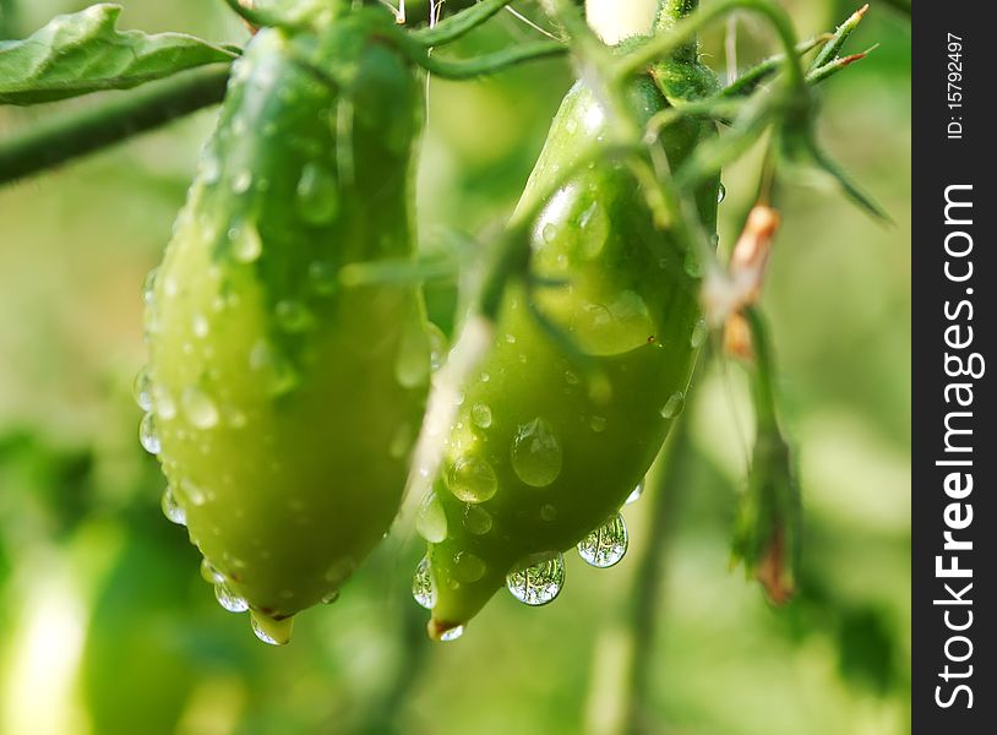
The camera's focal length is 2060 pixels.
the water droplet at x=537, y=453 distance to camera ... 9.0 in
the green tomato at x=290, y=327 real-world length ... 2.4 in
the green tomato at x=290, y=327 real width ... 1.1 in
